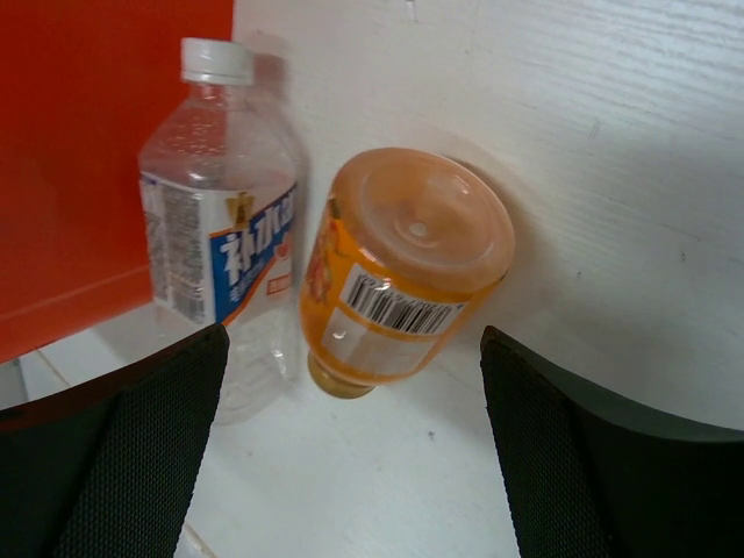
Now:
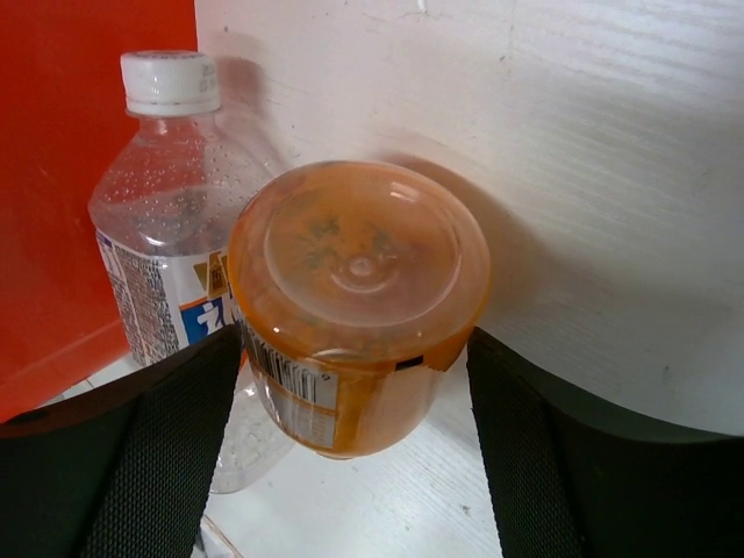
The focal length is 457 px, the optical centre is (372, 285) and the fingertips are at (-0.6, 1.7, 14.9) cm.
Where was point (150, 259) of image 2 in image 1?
[192, 191]
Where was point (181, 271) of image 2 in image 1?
[215, 203]
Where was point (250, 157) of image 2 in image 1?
[270, 129]
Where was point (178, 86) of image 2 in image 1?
[226, 63]
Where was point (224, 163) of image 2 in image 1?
[252, 128]
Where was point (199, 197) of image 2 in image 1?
[232, 148]
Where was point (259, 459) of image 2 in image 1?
[250, 402]
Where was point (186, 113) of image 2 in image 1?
[229, 83]
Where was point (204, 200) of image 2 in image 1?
[236, 152]
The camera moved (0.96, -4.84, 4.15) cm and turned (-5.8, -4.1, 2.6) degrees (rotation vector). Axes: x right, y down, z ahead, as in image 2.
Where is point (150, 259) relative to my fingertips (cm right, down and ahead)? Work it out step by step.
Same point in image 1: (192, 191)
Lens distortion: small
Corrected for the turn = (192, 191) rotated by (5.8, 4.1, -2.6) degrees = (220, 152)
Parallax in y = 152 − 259 = -107 px
Pixels from centre = 152 − 285 = -133 px
Depth = (focal length × move down − pixels from centre × move ahead) ÷ parallax = (457 × (-4.84) − (-133) × 4.15) ÷ (-107) = (-2211.88 − (-551.95)) ÷ (-107) = -1659.93 ÷ (-107) = 15.5 cm
Right of the camera = (x − centre x) × depth ÷ focal length = (150 − 372) × 15.5 ÷ 457 = -7.5 cm
Down from the camera = (y − centre y) × depth ÷ focal length = (259 − 285) × 15.5 ÷ 457 = -0.9 cm
Offset = (right, down, depth) − fingertips = (-7.5, -0.9, 15.5) − (-0.6, 1.7, 14.9) = (-6.9, -2.6, 0.6) cm
Would closing now pinch that exact spot? no
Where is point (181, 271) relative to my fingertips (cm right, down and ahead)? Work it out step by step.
Same point in image 1: (215, 203)
Lens distortion: small
Corrected for the turn = (215, 203) rotated by (5.8, 4.1, -2.6) degrees = (243, 163)
Parallax in y = 163 − 271 = -108 px
Pixels from centre = 163 − 285 = -122 px
Depth = (focal length × move down − pixels from centre × move ahead) ÷ parallax = (457 × (-4.84) − (-122) × 4.15) ÷ (-108) = (-2211.88 − (-506.3)) ÷ (-108) = -1705.58 ÷ (-108) = 15.8 cm
Right of the camera = (x − centre x) × depth ÷ focal length = (181 − 372) × 15.8 ÷ 457 = -6.6 cm
Down from the camera = (y − centre y) × depth ÷ focal length = (271 − 285) × 15.8 ÷ 457 = -0.5 cm
Offset = (right, down, depth) − fingertips = (-6.6, -0.5, 15.8) − (-0.6, 1.7, 14.9) = (-6.0, -2.2, 0.9) cm
Would closing now pinch that exact spot? no
